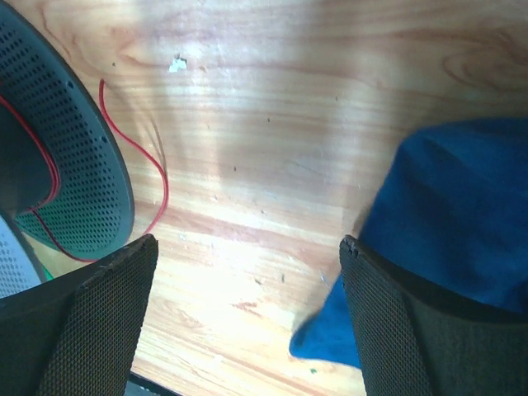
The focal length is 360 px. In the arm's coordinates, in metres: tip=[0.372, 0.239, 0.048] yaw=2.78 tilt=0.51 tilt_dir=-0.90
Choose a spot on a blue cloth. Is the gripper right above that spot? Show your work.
Blue cloth: at (492, 218)
Spot straight below the gripper: (272, 209)
Offset right in the picture ≈ 0.081 m
Offset up in the picture ≈ 0.032 m, ignoring height (the point only appears below the landing spot because of the viewpoint)
Picture right, in the arm's axes = (cos(yaw), sin(yaw)) = (cos(2.78), sin(2.78)) = (-0.935, 0.354)
Picture up, in the arm's axes = (-sin(yaw), cos(yaw)) = (-0.354, -0.935)
Move = offset right × picture right + offset up × picture up = 0.081 × (-0.935, 0.354) + 0.032 × (-0.354, -0.935) = (-0.087, -0.001) m
Target = tip + move = (0.372, 0.239) + (-0.087, -0.001) = (0.285, 0.238) m
Length of the move = √((-0.087)² + (-0.001)²) = 0.087 m
Lined up (within 0.02 m)? 0.087 ≥ 0.02, so no
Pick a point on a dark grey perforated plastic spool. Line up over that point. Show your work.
Dark grey perforated plastic spool: at (88, 216)
Spot straight below the gripper: (272, 209)
Offset right in the picture ≈ -0.130 m
Offset up in the picture ≈ -0.044 m
Picture right, in the arm's axes = (cos(yaw), sin(yaw)) = (cos(2.78), sin(2.78)) = (-0.935, 0.354)
Picture up, in the arm's axes = (-sin(yaw), cos(yaw)) = (-0.354, -0.935)
Move = offset right × picture right + offset up × picture up = -0.130 × (-0.935, 0.354) + (-0.044) × (-0.354, -0.935) = (0.137, -0.005) m
Target = tip + move = (0.372, 0.239) + (0.137, -0.005) = (0.509, 0.234) m
Length of the move = √(0.137² + (-0.005)²) = 0.137 m
Lined up before moving (within 0.02 m)? 0.137 ≥ 0.02, so no
